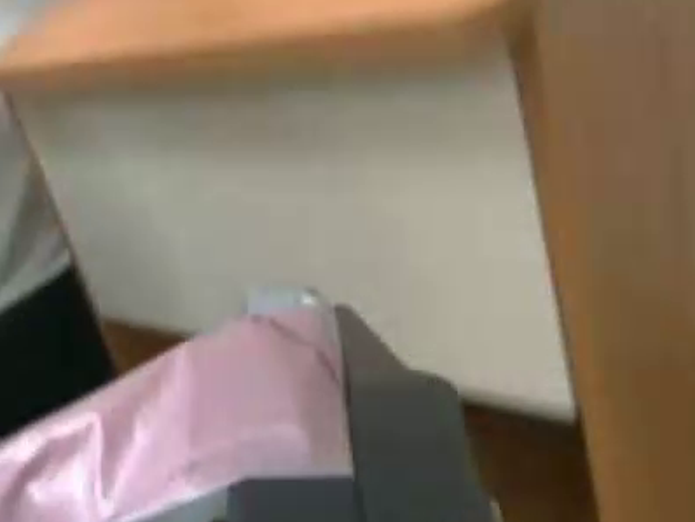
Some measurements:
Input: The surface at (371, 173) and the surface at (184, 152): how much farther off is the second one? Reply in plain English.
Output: Just about 2.7 in.
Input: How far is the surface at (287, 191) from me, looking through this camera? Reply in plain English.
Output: Its depth is about 17.6 in.
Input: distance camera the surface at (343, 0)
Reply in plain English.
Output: 14.9 in, roughly.
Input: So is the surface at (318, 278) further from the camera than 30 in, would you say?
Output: No.
